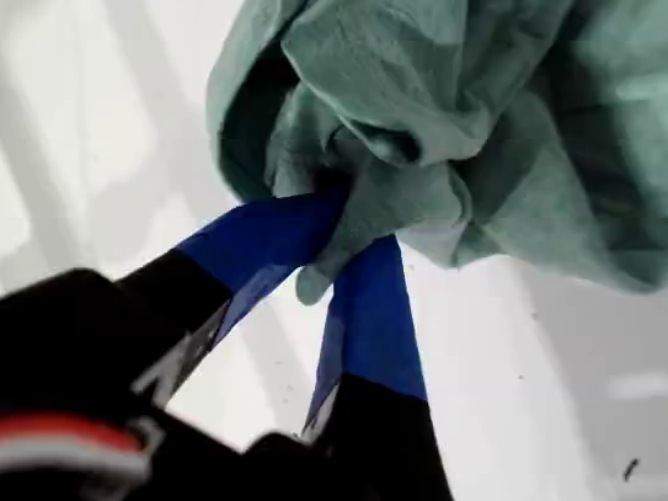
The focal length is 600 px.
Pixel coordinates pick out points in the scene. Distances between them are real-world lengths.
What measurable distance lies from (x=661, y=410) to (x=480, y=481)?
0.305 ft

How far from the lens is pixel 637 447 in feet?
0.794

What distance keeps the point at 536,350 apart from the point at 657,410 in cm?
4.9

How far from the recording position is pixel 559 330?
0.248 m

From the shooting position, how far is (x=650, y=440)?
0.239m

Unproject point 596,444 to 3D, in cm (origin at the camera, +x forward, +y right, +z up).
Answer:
(25.2, 11.0, -8.2)

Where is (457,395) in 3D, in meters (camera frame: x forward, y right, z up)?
(0.285, 0.058, -0.069)

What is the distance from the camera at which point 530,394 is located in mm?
263

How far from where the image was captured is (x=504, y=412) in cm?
27.3

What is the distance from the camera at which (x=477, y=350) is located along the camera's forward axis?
272mm

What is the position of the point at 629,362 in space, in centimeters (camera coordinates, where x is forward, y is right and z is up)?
(23.5, 11.6, -4.4)

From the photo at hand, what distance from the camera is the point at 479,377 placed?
27.6 centimetres

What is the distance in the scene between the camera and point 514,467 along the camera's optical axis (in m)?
0.277

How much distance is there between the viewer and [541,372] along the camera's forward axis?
0.845 feet
